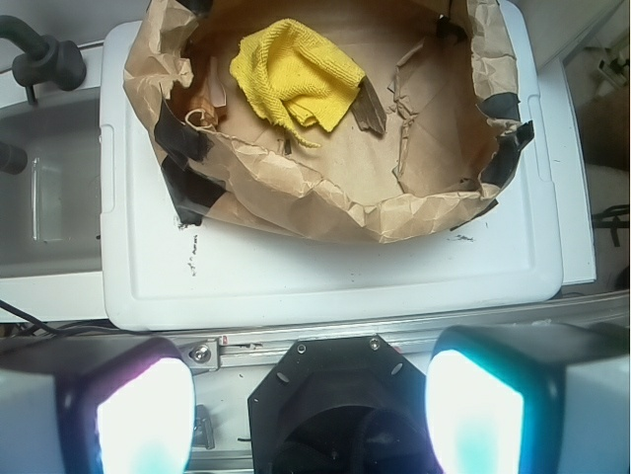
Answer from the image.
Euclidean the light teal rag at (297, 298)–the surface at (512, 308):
not in view
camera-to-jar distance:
no jar visible
